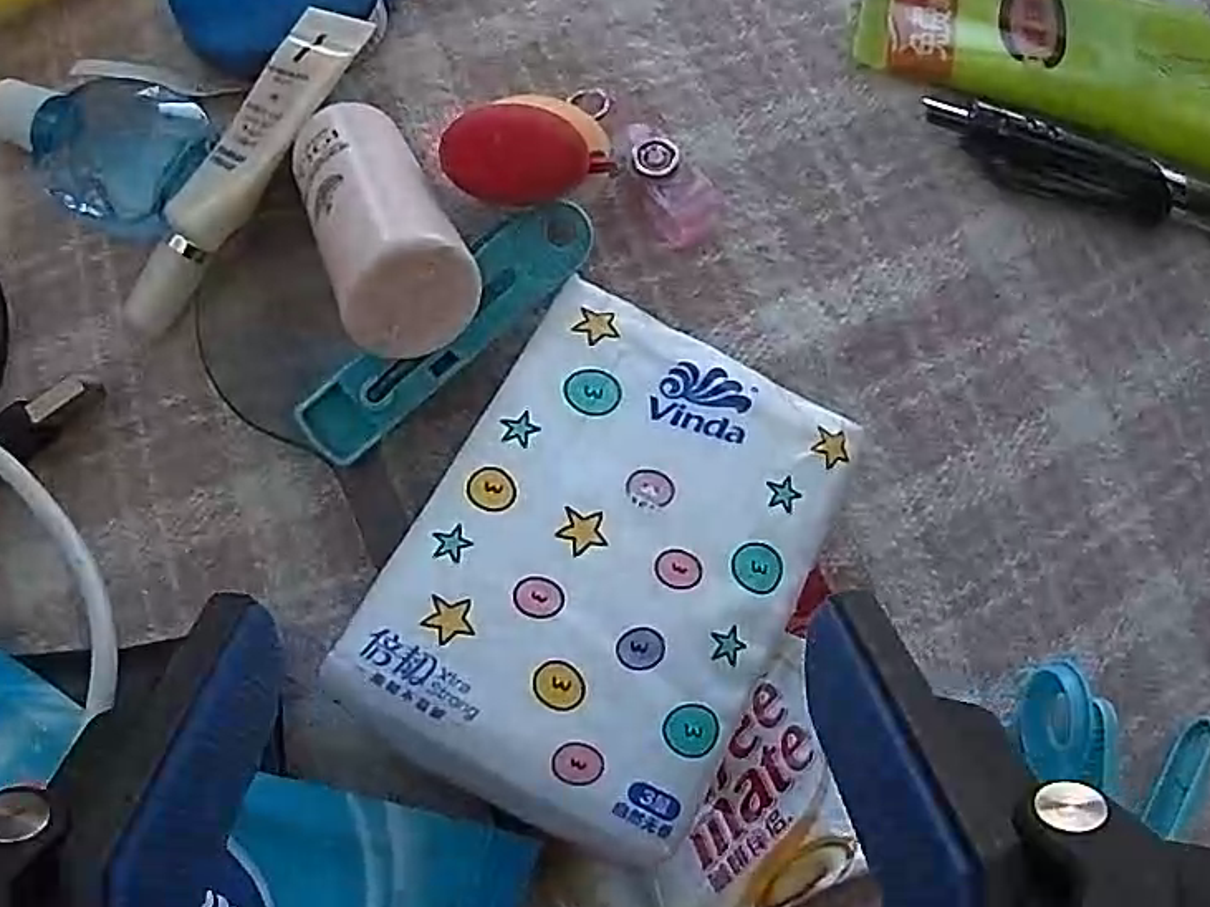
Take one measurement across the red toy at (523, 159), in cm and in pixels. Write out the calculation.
Real size ≈ 1.7 cm
Opposite edges: (512, 96), (532, 205)
Size in the image = √((532 − 512)² + (205 − 96)²) = 111 px
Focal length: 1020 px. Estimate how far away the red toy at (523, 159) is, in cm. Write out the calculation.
Depth = focal length × real size / size in the image = 1020 × 1.7 / 111 = 15.6 cm
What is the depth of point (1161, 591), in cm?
16.4
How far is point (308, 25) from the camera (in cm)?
18.5
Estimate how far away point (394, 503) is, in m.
0.17
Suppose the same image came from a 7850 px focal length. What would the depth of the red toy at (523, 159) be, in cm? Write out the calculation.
Depth = focal length × real size / size in the image = 7850 × 1.7 / 111 = 120.2 cm
